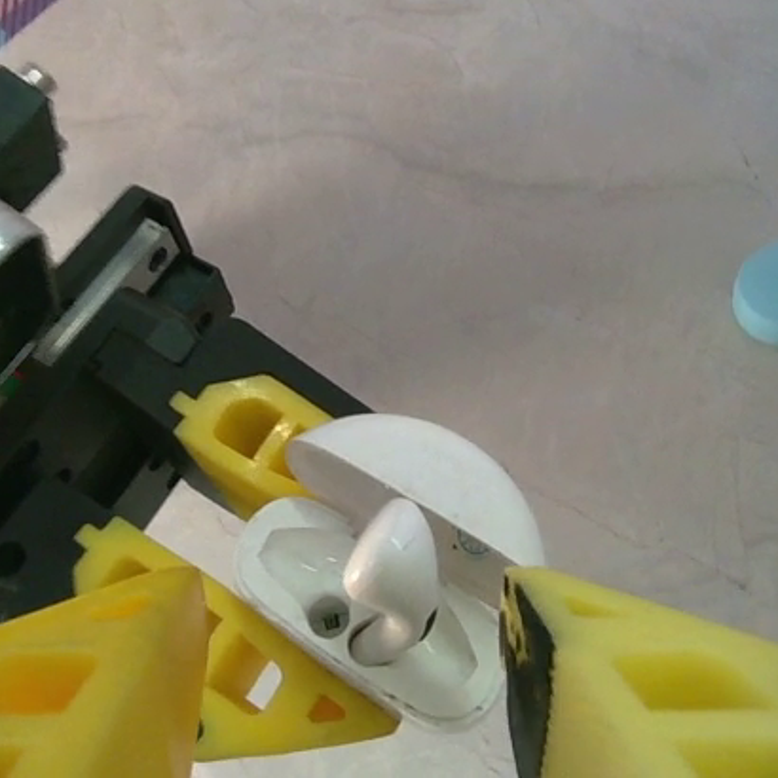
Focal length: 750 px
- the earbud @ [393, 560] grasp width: 0.6 in
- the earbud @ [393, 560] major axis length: 0.9 in
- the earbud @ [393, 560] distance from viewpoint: 4.3 in
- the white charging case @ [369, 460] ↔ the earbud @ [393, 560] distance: 0.6 in
